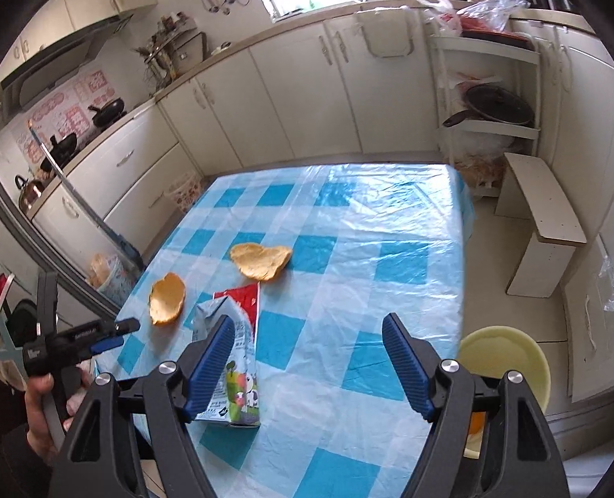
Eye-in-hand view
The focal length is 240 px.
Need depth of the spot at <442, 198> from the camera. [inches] The spot at <442, 198> sits about 10.9 in away.
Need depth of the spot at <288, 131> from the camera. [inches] The spot at <288, 131> sits about 44.0 in away.
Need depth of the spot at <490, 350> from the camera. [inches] The spot at <490, 350> sits about 12.2 in away.
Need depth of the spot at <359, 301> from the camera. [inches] The spot at <359, 301> sits about 9.1 in away.
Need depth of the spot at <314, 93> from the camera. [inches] The spot at <314, 93> sits about 35.7 in away.
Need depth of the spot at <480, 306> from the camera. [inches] The spot at <480, 306> sits about 21.3 in away.
